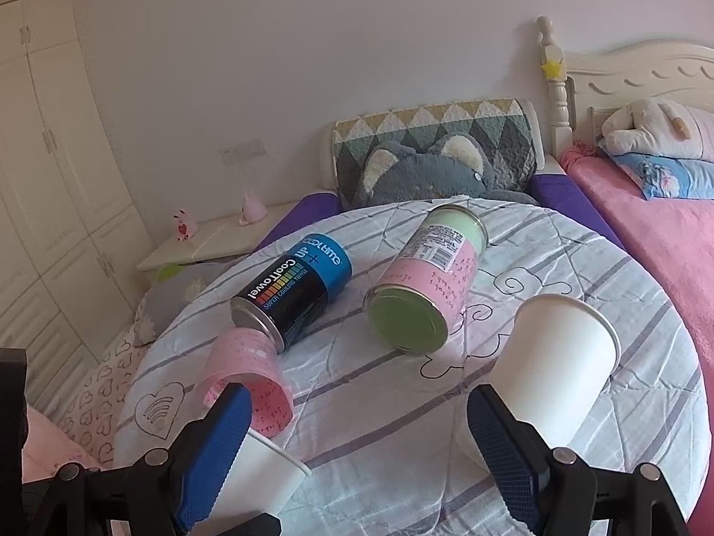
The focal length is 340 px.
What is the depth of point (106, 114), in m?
1.325
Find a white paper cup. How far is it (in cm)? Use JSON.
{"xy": [265, 475], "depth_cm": 14.7}
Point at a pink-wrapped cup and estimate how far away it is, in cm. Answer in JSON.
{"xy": [244, 357], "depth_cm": 21.5}
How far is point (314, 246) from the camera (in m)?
0.316
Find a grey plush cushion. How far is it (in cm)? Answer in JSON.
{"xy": [171, 295], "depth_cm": 115.2}
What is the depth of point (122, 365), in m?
1.127
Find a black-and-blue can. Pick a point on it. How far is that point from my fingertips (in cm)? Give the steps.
Where the fingertips would meet: pixel (360, 394), depth ≈ 12.9 cm
Black-and-blue can: pixel (280, 302), depth ≈ 27.4 cm
Ahead = object depth − fingertip depth = 27.4 − 12.9 = 14.5 cm
Right of the fingertips ≈ -6.5 cm
Down from the fingertips ≈ -3.5 cm
Straight-line distance = √(ahead² + right² + down²) = √(14.5² + (-6.5)² + (-3.5)²) = 16.3 cm
